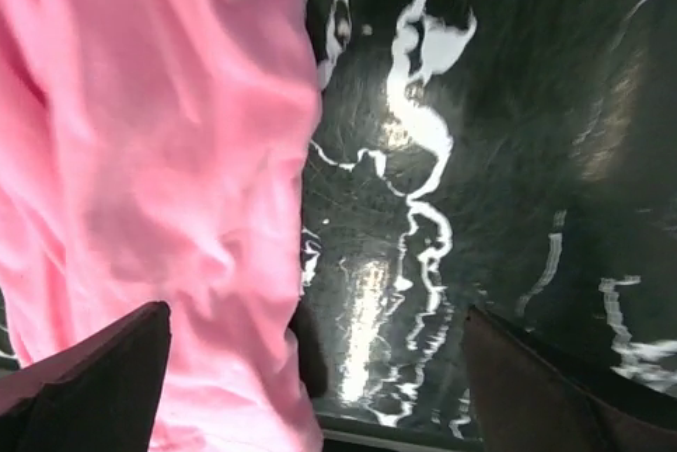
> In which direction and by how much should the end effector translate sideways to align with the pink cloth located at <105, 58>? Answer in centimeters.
Left: 5.9 centimeters
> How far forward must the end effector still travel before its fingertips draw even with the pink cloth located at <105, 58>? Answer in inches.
2.4 inches
